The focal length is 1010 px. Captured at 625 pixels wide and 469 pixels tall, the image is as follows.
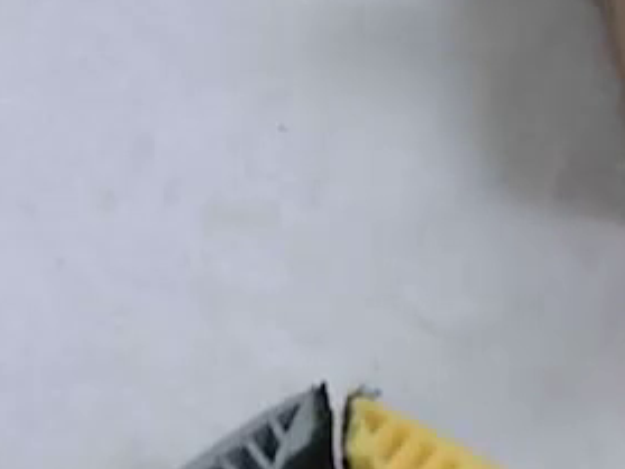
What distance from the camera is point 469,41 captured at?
0.30 metres

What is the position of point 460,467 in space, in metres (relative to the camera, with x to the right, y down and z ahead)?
(0.018, 0.028, 0.119)

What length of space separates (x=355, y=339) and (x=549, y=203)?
6.2 centimetres

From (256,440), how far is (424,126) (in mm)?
172

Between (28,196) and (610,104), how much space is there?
17.4 cm

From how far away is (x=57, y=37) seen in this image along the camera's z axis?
0.35 meters

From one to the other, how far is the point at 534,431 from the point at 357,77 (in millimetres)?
122

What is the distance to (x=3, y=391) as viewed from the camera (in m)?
0.28

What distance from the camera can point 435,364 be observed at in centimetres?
24.9

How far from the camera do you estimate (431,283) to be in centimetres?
26.1

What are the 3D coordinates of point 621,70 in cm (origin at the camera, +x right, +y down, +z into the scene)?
(8.5, -4.5, 27.2)

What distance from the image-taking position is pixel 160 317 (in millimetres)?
276

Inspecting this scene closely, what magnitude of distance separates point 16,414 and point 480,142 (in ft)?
0.47

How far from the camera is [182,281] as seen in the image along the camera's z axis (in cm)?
28.0

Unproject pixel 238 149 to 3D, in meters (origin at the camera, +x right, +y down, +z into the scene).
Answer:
(-0.022, -0.025, 0.301)

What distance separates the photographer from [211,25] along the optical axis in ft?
1.08

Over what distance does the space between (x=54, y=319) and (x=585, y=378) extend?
144mm

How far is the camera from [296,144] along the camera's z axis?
296 millimetres
